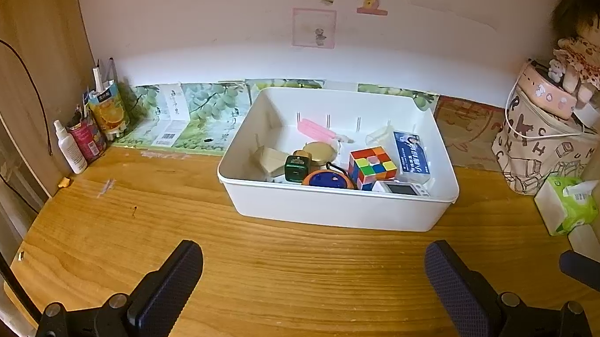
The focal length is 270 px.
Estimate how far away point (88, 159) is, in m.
0.465
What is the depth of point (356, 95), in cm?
47.5
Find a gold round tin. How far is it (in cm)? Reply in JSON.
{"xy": [320, 153], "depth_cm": 45.7}
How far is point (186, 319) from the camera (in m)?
0.264
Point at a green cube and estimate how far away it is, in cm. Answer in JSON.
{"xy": [296, 169], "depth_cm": 40.6}
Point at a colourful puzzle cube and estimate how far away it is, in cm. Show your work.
Location: (373, 167)
Endpoints: (348, 174), (390, 158)
Size in the image = sqrt((390 - 348)**2 + (174 - 158)**2) = 45 px
Physical size ~ 6.8 cm
Distance from the camera = focal length * physical size / size in the image = 270 * 6.8 / 45 = 40.8 cm
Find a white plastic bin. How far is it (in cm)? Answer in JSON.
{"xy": [332, 210], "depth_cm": 33.8}
